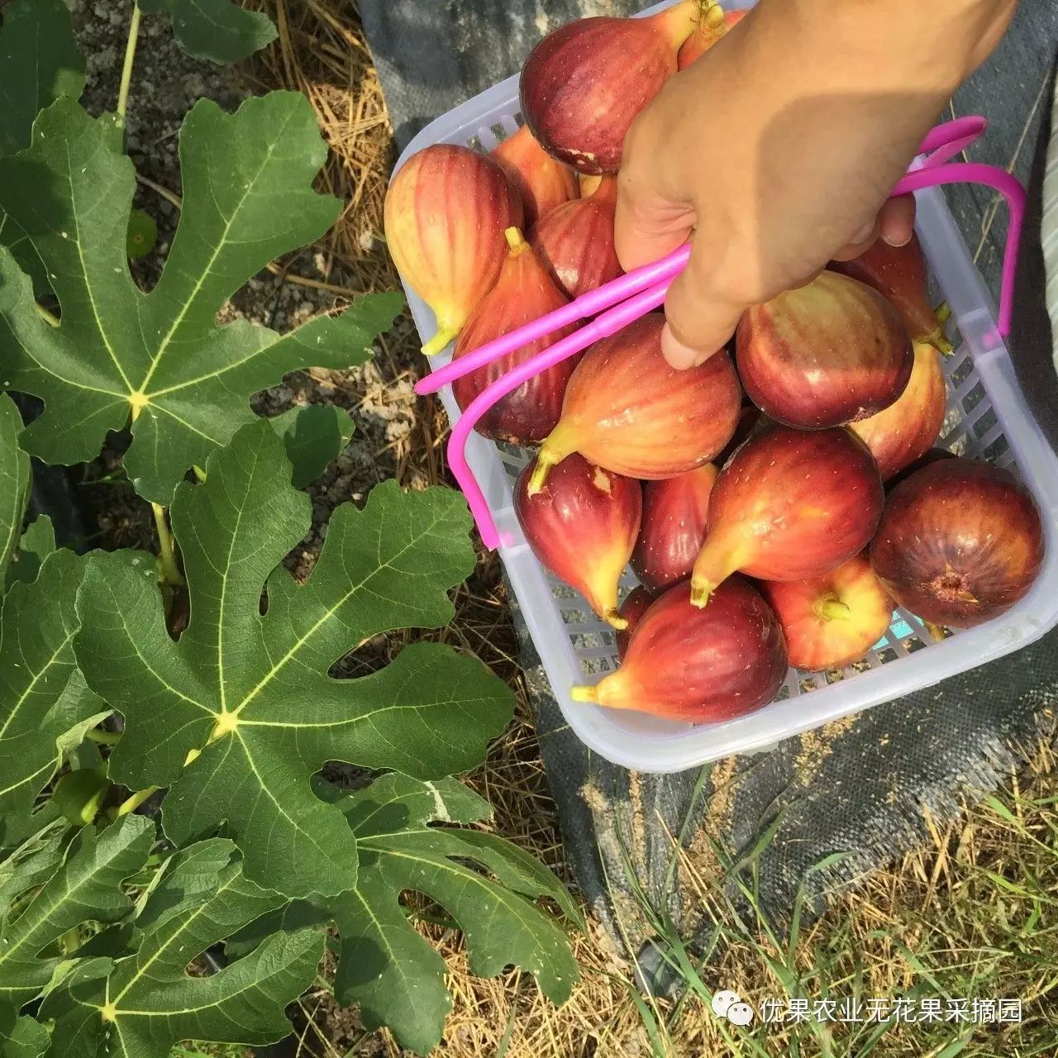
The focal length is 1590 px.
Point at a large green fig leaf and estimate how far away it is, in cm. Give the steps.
Position in the image: (286, 662)
Opposite edges: (207, 834), (388, 482)
Size in pixels = sqrt((388 - 207)^2 + (834 - 482)^2) = 396 px
Physical size: about 15.4 cm
Distance from the camera = focal length * physical size / size in pixels = 1590 * 15.4 / 396 = 61.8 cm
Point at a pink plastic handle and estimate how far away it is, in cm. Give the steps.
Position in the image: (657, 295)
Opposite edges: (416, 388), (1008, 173)
Size in pixels = sqrt((1008 - 416)^2 + (388 - 173)^2) = 630 px
Physical size: about 23.7 cm
Distance from the camera = focal length * physical size / size in pixels = 1590 * 23.7 / 630 = 59.8 cm
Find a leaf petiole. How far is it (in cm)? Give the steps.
Position in the image: (166, 548)
Opposite edges: (155, 503), (176, 586)
Size in pixels = sqrt((176 - 155)^2 + (586 - 503)^2) = 86 px
Physical size: about 3.9 cm
Distance from the camera = focal length * physical size / size in pixels = 1590 * 3.9 / 86 = 72.1 cm
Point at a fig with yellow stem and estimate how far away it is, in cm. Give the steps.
Position in the image: (450, 231)
Opposite edges: (445, 347), (453, 146)
Size in pixels = sqrt((453 - 445)^2 + (347 - 146)^2) = 201 px
Physical size: about 8.4 cm
Distance from the camera = focal length * physical size / size in pixels = 1590 * 8.4 / 201 = 66.4 cm
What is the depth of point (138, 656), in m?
0.601
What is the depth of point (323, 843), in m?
0.605
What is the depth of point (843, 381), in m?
0.600
